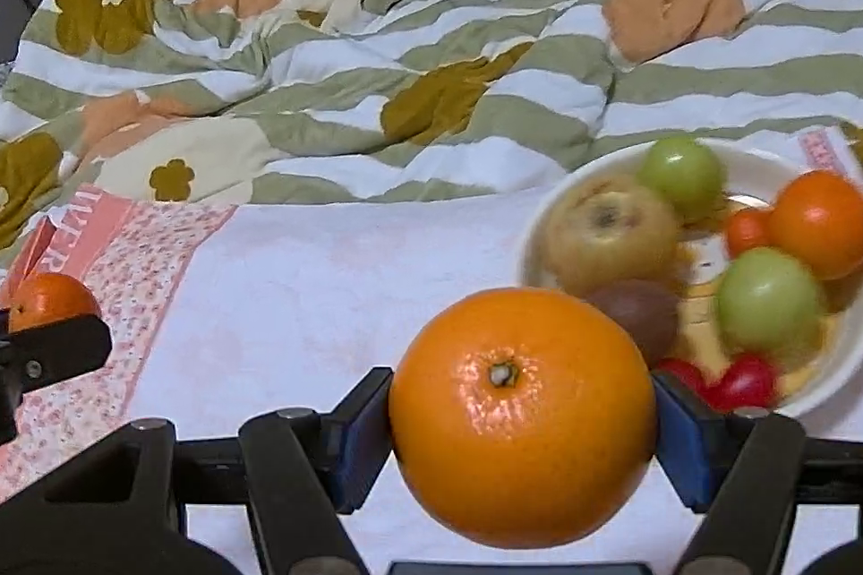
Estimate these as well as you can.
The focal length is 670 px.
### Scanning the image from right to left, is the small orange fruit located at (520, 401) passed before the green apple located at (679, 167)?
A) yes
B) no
B) no

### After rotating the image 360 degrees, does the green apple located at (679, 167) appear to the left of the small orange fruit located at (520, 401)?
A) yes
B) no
B) no

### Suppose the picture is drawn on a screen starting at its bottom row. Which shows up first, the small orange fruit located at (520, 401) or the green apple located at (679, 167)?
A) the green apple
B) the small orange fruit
B) the small orange fruit

